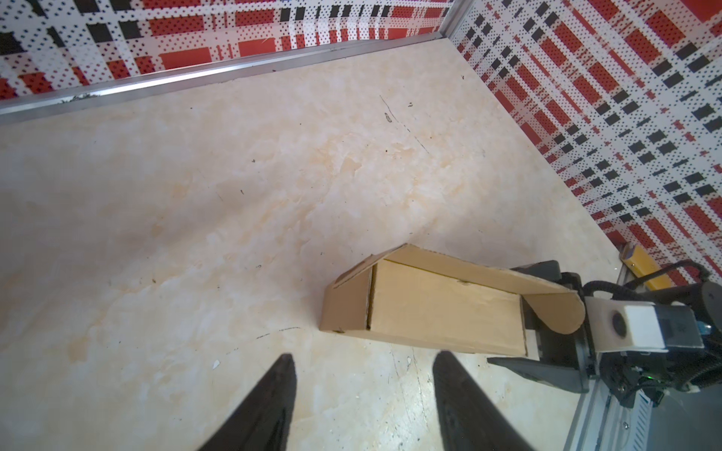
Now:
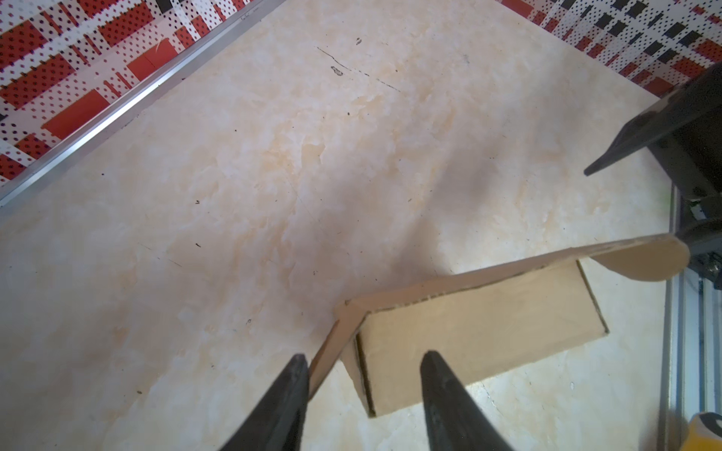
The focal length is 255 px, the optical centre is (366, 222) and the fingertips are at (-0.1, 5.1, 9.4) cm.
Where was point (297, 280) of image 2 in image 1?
[306, 252]
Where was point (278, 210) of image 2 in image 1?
[310, 194]
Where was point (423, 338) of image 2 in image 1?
[411, 299]
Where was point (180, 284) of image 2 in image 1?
[217, 214]
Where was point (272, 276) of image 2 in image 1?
[289, 241]
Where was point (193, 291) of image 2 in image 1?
[225, 223]
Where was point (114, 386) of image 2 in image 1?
[136, 267]
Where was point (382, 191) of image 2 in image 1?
[392, 217]
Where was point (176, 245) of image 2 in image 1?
[225, 184]
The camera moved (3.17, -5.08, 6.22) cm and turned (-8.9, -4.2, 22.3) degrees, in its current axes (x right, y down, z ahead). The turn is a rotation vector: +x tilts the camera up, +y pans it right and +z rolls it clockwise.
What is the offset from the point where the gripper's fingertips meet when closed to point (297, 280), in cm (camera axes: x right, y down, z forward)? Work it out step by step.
In image 1: (306, 252)
Lens distortion: small
With the camera's turn undone = (306, 252) rotated by (8.9, 4.2, -22.3) degrees = (333, 230)
Shift in y = 230 − 280 = -50 px
Pixels from centre = 230 − 222 = 8 px
Depth = (focal length × move down − pixels from centre × move ahead) ÷ shift = (255 × (-5.08) − 8 × 6.22) ÷ (-50) = (-1295.4 − 49.76) ÷ (-50) = -1345.16 ÷ (-50) = 26.9 cm
Right of the camera ≈ -7.3 cm
Down from the camera ≈ 5.7 cm
From the fingertips = (right, down, depth) − fingertips = (-7.3, 5.7, 26.9) − (-0.1, 5.1, 9.4) = (-7.2, 0.6, 17.5) cm
If I closed now, would that point be between the fingertips? no
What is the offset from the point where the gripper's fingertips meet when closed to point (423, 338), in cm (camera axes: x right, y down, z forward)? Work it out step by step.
In image 1: (411, 299)
Lens distortion: small
With the camera's turn undone = (411, 299) rotated by (8.9, 4.2, -22.3) degrees = (447, 233)
Shift in y = 233 − 338 = -105 px
Pixels from centre = 233 − 222 = 11 px
Depth = (focal length × move down − pixels from centre × move ahead) ÷ shift = (255 × (-5.08) − 11 × 6.22) ÷ (-105) = (-1295.4 − 68.42) ÷ (-105) = -1363.82 ÷ (-105) = 13.0 cm
Right of the camera ≈ 2.9 cm
Down from the camera ≈ 5.5 cm
From the fingertips = (right, down, depth) − fingertips = (2.9, 5.5, 13.0) − (-0.1, 5.1, 9.4) = (3.0, 0.4, 3.6) cm
If I closed now, would that point be between the fingertips? no
